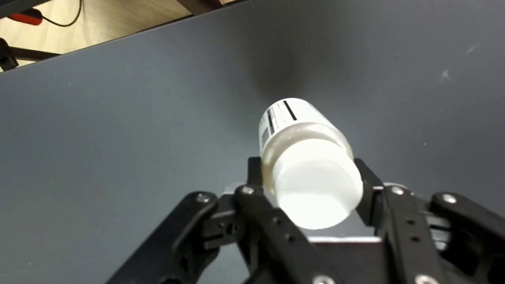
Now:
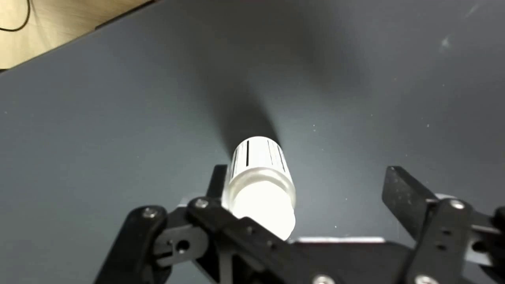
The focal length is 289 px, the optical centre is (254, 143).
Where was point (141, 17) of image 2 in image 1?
[194, 20]
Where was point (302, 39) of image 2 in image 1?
[323, 55]
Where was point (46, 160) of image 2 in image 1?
[91, 128]
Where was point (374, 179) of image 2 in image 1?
hidden
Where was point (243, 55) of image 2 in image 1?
[272, 62]
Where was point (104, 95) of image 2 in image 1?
[151, 80]
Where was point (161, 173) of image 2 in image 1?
[186, 154]
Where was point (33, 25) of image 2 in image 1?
[80, 23]
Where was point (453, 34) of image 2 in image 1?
[453, 67]
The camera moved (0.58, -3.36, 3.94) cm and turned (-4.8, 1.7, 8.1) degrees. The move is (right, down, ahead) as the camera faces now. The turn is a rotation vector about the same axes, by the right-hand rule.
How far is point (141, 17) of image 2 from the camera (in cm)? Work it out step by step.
Same point in image 1: (194, 20)
Lens distortion: small
Corrected for the turn = (194, 20) rotated by (4.8, -1.7, -8.1) degrees = (163, 0)
Parallax in x = 163 - 141 = 22 px
Pixels from centre = 163 - 254 = -91 px
Depth = (focal length * move right - pixels from centre * move ahead) / parallax = (289 * 0.58 - (-91) * 3.94) / 22 = (167.62 - (-358.54)) / 22 = 526.16 / 22 = 23.9 cm
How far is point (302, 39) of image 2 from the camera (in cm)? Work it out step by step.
Same point in image 1: (323, 55)
Lens distortion: small
Corrected for the turn = (323, 55) rotated by (4.8, -1.7, -8.1) degrees = (301, 20)
Parallax in y = 20 - 39 = -19 px
Pixels from centre = 20 - 143 = -123 px
Depth = (focal length * move down - pixels from centre * move ahead) / parallax = (289 * (-3.36) - (-123) * 3.94) / (-19) = (-971.04 - (-484.62)) / (-19) = -486.42 / (-19) = 25.6 cm
